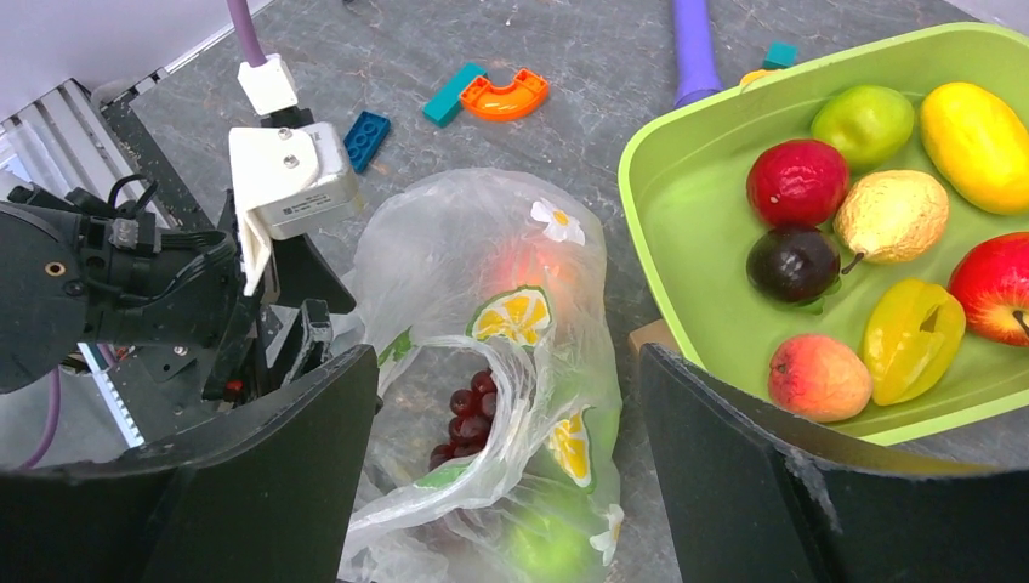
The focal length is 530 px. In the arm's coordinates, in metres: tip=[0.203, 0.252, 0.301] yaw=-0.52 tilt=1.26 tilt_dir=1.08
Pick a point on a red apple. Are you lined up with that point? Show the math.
Red apple: at (988, 286)
Where the gripper would land, going straight down: (535, 417)
Offset right in the picture ~ 0.315 m
Offset up in the picture ~ 0.100 m
Picture right, in the arm's axes = (cos(yaw), sin(yaw)) = (cos(-0.52), sin(-0.52)) = (0.868, -0.497)
Picture up, in the arm's axes = (-sin(yaw), cos(yaw)) = (0.497, 0.868)
Move = offset right * picture right + offset up * picture up = 0.315 * (0.868, -0.497) + 0.100 * (0.497, 0.868) = (0.323, -0.070) m
Goal = tip + move = (0.203, 0.252) + (0.323, -0.070) = (0.526, 0.182) m
Length of the move = sqrt(0.323**2 + (-0.070)**2) = 0.330 m
Lined up (within 0.02 m)? 0.330 >= 0.02, so no
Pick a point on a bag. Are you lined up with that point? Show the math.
Bag: at (444, 267)
Where the gripper would land, going straight down: (535, 417)
Offset right in the picture ~ -0.063 m
Offset up in the picture ~ 0.108 m
Picture right, in the arm's axes = (cos(yaw), sin(yaw)) = (cos(-0.52), sin(-0.52)) = (0.868, -0.497)
Picture up, in the arm's axes = (-sin(yaw), cos(yaw)) = (0.497, 0.868)
Move = offset right * picture right + offset up * picture up = -0.063 * (0.868, -0.497) + 0.108 * (0.497, 0.868) = (-0.001, 0.125) m
Goal = tip + move = (0.203, 0.252) + (-0.001, 0.125) = (0.202, 0.377) m
Length of the move = sqrt((-0.001)**2 + 0.125**2) = 0.125 m
Lined up (within 0.02 m)? 0.125 >= 0.02, so no
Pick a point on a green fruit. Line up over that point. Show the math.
Green fruit: at (863, 122)
Where the gripper would land, going straight down: (535, 417)
Offset right in the picture ~ 0.259 m
Offset up in the picture ~ 0.239 m
Picture right, in the arm's axes = (cos(yaw), sin(yaw)) = (cos(-0.52), sin(-0.52)) = (0.868, -0.497)
Picture up, in the arm's axes = (-sin(yaw), cos(yaw)) = (0.497, 0.868)
Move = offset right * picture right + offset up * picture up = 0.259 * (0.868, -0.497) + 0.239 * (0.497, 0.868) = (0.344, 0.079) m
Goal = tip + move = (0.203, 0.252) + (0.344, 0.079) = (0.547, 0.331) m
Length of the move = sqrt(0.344**2 + 0.079**2) = 0.353 m
Lined up before moving (within 0.02 m)? 0.353 >= 0.02, so no
